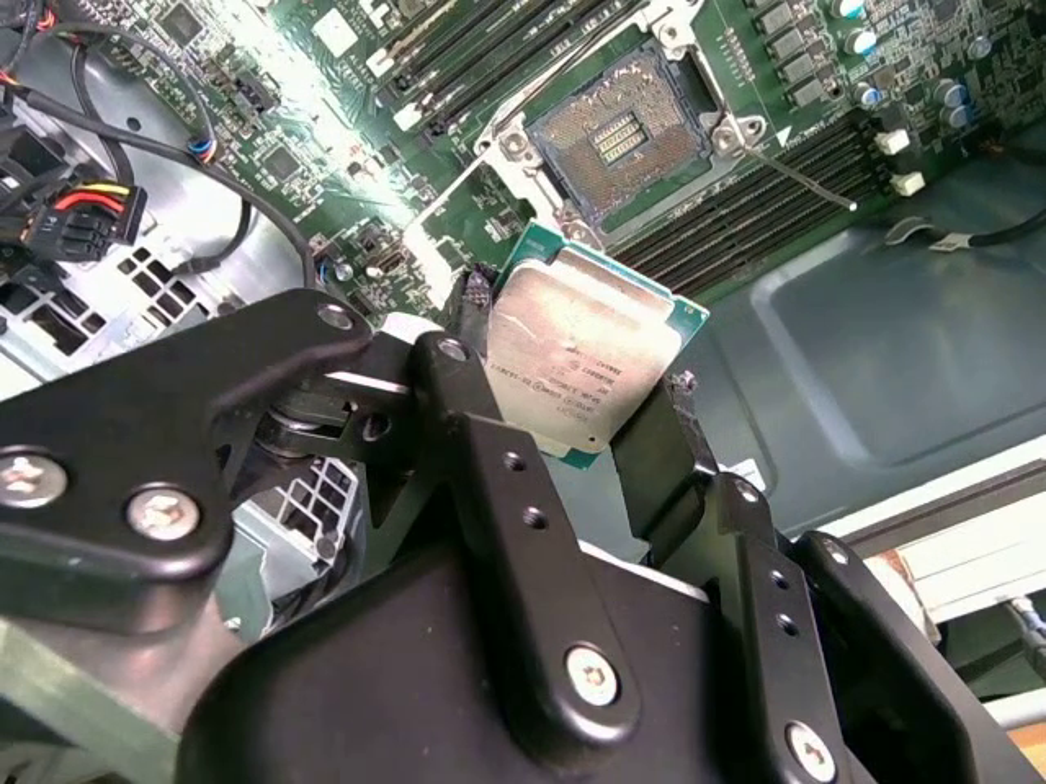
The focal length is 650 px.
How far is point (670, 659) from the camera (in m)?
0.079
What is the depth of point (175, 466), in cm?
6.7
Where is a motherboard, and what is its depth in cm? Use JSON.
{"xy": [280, 97], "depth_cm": 25.6}
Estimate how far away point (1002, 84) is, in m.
0.249
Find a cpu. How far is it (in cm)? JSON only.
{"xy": [584, 351], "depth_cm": 14.7}
